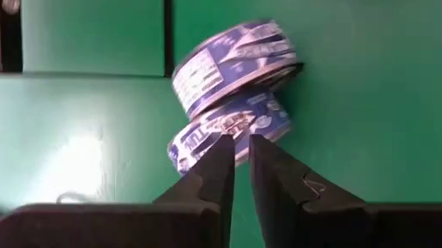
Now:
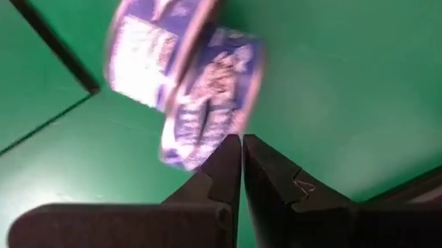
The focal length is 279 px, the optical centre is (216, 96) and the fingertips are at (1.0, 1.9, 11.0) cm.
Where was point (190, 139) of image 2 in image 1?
[190, 149]
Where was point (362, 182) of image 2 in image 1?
out of view
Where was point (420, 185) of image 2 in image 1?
out of view
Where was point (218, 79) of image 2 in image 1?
[234, 125]
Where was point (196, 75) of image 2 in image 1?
[222, 113]
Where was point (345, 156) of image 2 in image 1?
out of view
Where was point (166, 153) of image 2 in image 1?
[172, 146]
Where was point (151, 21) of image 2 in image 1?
[216, 62]
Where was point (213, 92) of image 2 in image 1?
[224, 130]
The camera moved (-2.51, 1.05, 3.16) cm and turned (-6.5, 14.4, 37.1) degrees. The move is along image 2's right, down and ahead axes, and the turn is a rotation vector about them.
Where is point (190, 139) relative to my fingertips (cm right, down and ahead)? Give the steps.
Same point in image 1: (190, 149)
Lens distortion: small
Without the rotation = (190, 149) rotated by (6.5, -14.4, -37.1) degrees = (151, 148)
Shift in x = 151 - 190 = -39 px
Pixels from centre = 151 - 216 = -65 px
Depth = (focal length * move right - pixels from centre * move ahead) / shift = (279 * (-2.51) - (-65) * 3.16) / (-39) = (-700.29 - (-205.4)) / (-39) = -494.89 / (-39) = 12.7 cm
Right of the camera = (x - centre x) * depth / focal length = (190 - 216) * 12.7 / 279 = -1.2 cm
Down from the camera = (y - centre y) * depth / focal length = (139 - 96) * 12.7 / 279 = 2.0 cm
Offset = (right, down, depth) - fingertips = (-1.2, 2.0, 12.7) - (1.0, 1.9, 11.0) = (-2.2, 0.1, 1.7) cm
Between the fingers? no
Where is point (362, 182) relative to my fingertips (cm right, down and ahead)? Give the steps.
Same point in image 1: out of view, so can't triangulate
Depth by eye ≈ 21.2 cm
Right of the camera ≈ 11.3 cm
Down from the camera ≈ 6.6 cm
Offset = (right, down, depth) - fingertips = (11.3, 6.6, 21.2) - (1.0, 1.9, 11.0) = (10.3, 4.7, 10.2) cm
Between the fingers? no
